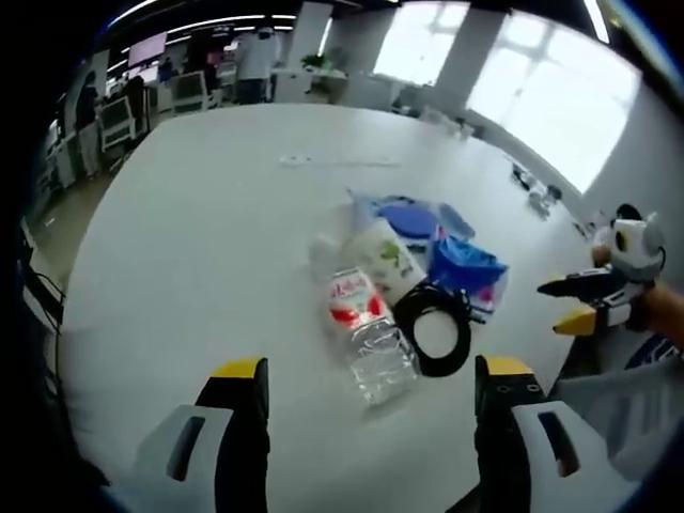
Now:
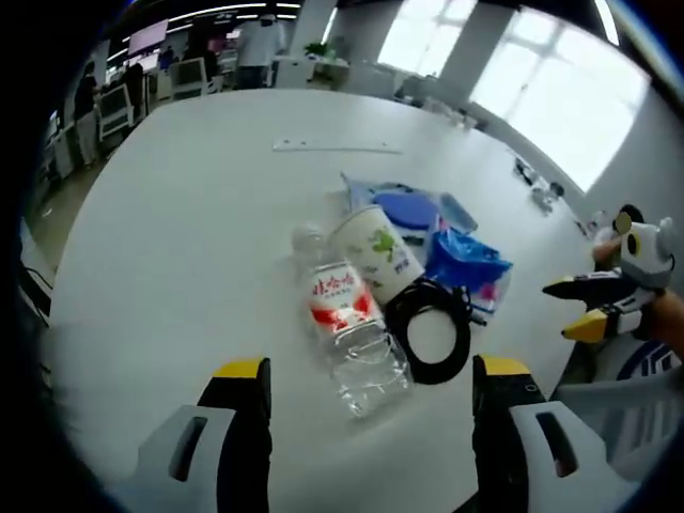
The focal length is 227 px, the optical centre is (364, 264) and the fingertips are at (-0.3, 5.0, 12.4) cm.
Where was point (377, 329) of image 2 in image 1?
[388, 325]
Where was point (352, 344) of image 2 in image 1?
[367, 338]
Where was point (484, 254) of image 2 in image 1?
[482, 259]
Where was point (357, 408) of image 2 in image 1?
[371, 398]
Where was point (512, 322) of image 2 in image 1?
[509, 320]
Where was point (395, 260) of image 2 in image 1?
[401, 266]
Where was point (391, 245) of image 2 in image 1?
[397, 253]
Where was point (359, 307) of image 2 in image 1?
[372, 307]
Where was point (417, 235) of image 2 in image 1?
[419, 244]
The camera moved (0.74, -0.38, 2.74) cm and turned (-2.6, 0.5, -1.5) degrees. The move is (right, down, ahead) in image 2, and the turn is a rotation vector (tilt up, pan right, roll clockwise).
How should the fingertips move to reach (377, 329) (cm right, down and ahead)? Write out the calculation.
In image 1: (388, 325)
Lens distortion: small
Without the rotation = (388, 325) rotated by (2.6, -0.5, 1.5) degrees = (384, 315)
Disparity in y = 315 - 329 = -14 px
Pixels from centre = 315 - 264 = 51 px
Depth = (focal length * move down - pixels from centre * move ahead) / disparity = (227 * (-0.38) - 51 * 2.74) / (-14) = (-86.26 - 139.74) / (-14) = -226 / (-14) = 16.1 cm
Right of the camera ~ 1.0 cm
Down from the camera ~ 4.8 cm
Offset = (right, down, depth) - fingertips = (1.0, 4.8, 16.1) - (-0.3, 5.0, 12.4) = (1.3, -0.2, 3.7) cm
Between the fingers? no
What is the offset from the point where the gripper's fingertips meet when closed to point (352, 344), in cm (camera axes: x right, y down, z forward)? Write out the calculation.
In image 1: (367, 338)
Lens distortion: small
Without the rotation = (367, 338) rotated by (2.6, -0.5, 1.5) degrees = (363, 327)
Disparity in y = 327 - 344 = -17 px
Pixels from centre = 327 - 264 = 63 px
Depth = (focal length * move down - pixels from centre * move ahead) / disparity = (227 * (-0.38) - 63 * 2.74) / (-17) = (-86.26 - 172.62) / (-17) = -258.88 / (-17) = 15.2 cm
Right of the camera ~ -0.8 cm
Down from the camera ~ 5.6 cm
Offset = (right, down, depth) - fingertips = (-0.8, 5.6, 15.2) - (-0.3, 5.0, 12.4) = (-0.5, 0.6, 2.8) cm
Between the fingers? no
